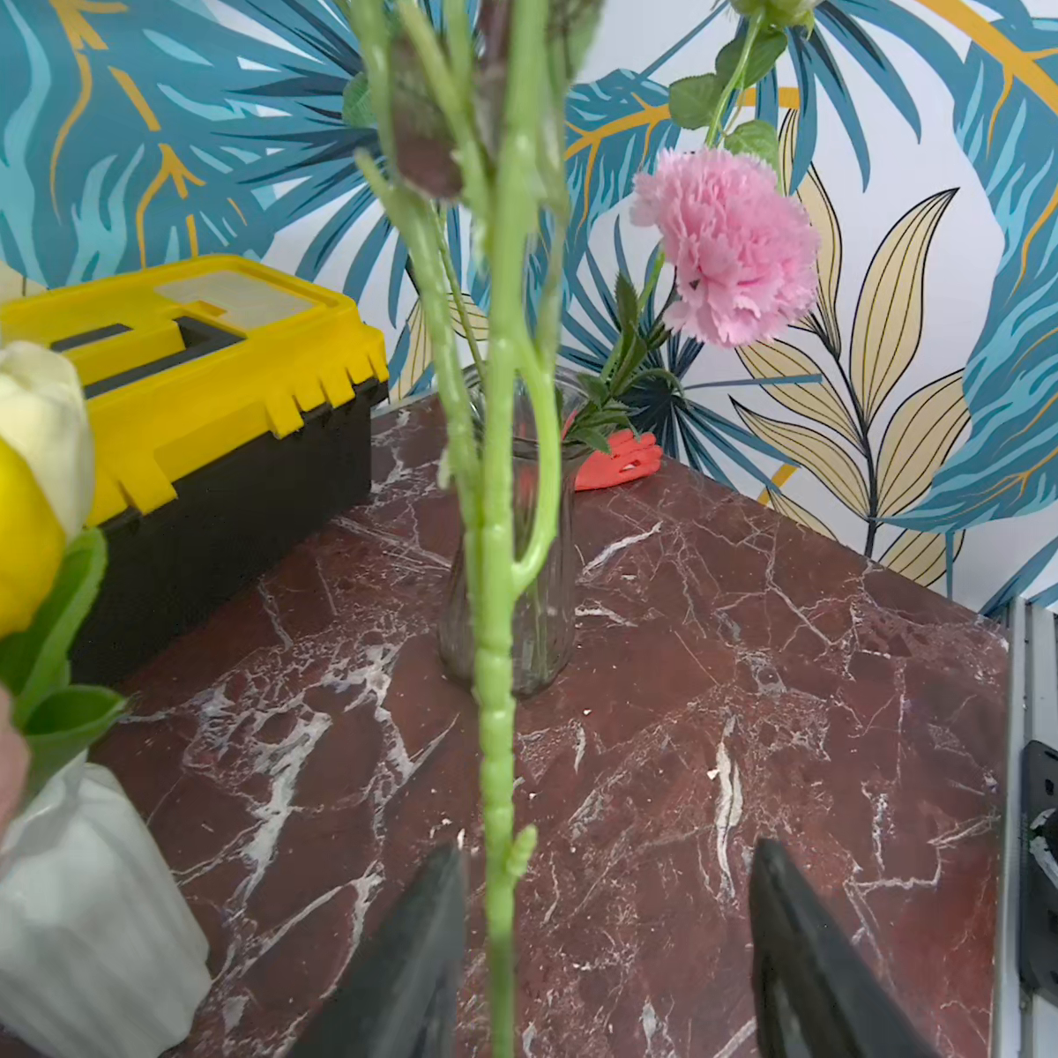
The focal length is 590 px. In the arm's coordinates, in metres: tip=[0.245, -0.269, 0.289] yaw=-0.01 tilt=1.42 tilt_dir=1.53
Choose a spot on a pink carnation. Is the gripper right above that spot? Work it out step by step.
Pink carnation: pixel (729, 248)
Where the gripper would land: below the image
Offset right in the image ≈ 0.030 m
Offset up in the image ≈ 0.155 m
Image right, in the arm's axes = (cos(yaw), sin(yaw)) = (cos(-0.01), sin(-0.01)) = (1.000, -0.010)
Image up, in the arm's axes = (-sin(yaw), cos(yaw)) = (0.010, 1.000)
Move = offset right × image right + offset up × image up = 0.030 × (1.000, -0.010) + 0.155 × (0.010, 1.000) = (0.032, 0.155) m
Target = tip + move = (0.245, -0.269) + (0.032, 0.155) = (0.277, -0.114) m
Distance to move = √(0.032² + 0.155²) = 0.158 m
Lined up (within 0.02 m)? 0.158 ≥ 0.02, so no
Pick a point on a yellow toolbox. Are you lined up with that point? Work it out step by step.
Yellow toolbox: pixel (197, 367)
Where the gripper would land: below the image
Offset right in the image ≈ -0.238 m
Offset up in the image ≈ 0.306 m
Image right, in the arm's axes = (cos(yaw), sin(yaw)) = (cos(-0.01), sin(-0.01)) = (1.000, -0.010)
Image up, in the arm's axes = (-sin(yaw), cos(yaw)) = (0.010, 1.000)
Move = offset right × image right + offset up × image up = -0.238 × (1.000, -0.010) + 0.306 × (0.010, 1.000) = (-0.235, 0.308) m
Target = tip + move = (0.245, -0.269) + (-0.235, 0.308) = (0.010, 0.039) m
Distance to move = √((-0.235)² + 0.308²) = 0.387 m
Lined up (within 0.02 m)? 0.387 ≥ 0.02, so no
